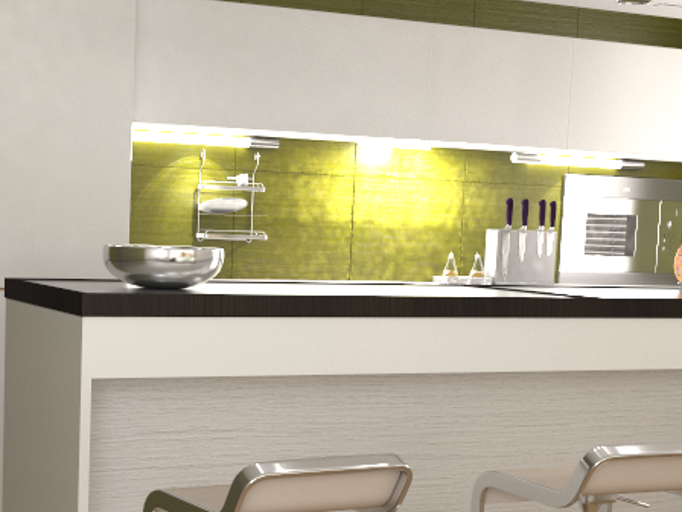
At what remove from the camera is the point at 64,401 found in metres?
3.12

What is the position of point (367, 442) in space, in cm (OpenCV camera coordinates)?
(7, 50, 363)

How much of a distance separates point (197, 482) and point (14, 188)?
1.38m

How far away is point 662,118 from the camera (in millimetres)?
5747

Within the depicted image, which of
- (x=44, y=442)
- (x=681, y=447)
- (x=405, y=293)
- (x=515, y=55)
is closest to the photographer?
(x=681, y=447)

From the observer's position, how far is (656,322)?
383 centimetres

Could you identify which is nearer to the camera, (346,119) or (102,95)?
(102,95)

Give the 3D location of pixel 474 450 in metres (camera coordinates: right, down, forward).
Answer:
(0.37, 0.54, 3.81)

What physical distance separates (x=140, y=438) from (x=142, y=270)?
0.42 metres

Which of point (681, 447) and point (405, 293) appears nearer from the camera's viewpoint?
point (681, 447)

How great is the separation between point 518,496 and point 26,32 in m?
2.15

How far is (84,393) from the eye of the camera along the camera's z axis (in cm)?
302

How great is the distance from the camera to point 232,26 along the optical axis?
479cm

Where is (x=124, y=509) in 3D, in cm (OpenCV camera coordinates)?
(-54, 63, 330)

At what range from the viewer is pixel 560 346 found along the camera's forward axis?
3.68m

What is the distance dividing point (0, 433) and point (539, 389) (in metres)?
1.72

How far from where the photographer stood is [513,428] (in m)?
3.87

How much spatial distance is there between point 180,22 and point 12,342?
1589mm

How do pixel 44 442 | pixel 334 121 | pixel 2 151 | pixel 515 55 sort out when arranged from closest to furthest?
pixel 44 442 < pixel 2 151 < pixel 334 121 < pixel 515 55

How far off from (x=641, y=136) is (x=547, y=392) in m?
2.07

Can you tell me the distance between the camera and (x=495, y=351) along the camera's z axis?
357 cm

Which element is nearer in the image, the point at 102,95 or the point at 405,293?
the point at 405,293

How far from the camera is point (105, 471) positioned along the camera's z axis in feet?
10.7
